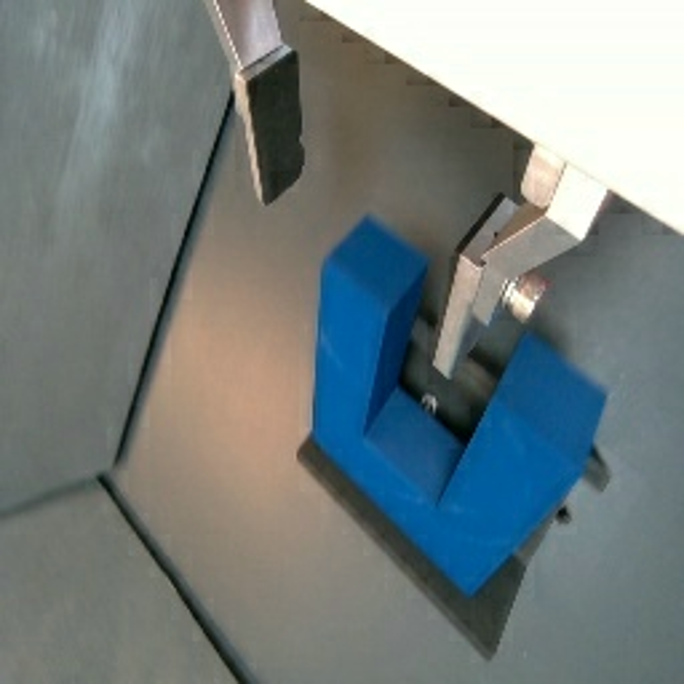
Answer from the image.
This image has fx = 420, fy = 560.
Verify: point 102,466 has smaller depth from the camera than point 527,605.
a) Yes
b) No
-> b
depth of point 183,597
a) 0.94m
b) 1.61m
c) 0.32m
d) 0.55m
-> c
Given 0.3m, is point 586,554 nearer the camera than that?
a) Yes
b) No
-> a
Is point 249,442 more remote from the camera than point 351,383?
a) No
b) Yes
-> b
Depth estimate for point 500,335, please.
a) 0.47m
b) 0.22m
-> b
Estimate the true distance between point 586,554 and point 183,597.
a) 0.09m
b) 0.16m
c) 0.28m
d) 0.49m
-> c
